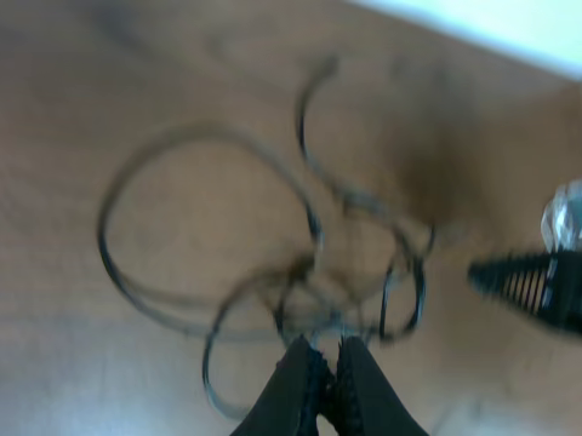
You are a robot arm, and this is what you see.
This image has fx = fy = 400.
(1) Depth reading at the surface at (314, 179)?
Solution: 41.6 cm.
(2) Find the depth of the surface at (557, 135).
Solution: 67.8 cm.
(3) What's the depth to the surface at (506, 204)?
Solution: 57.8 cm.
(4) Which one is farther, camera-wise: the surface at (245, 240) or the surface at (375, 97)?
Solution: The surface at (375, 97).
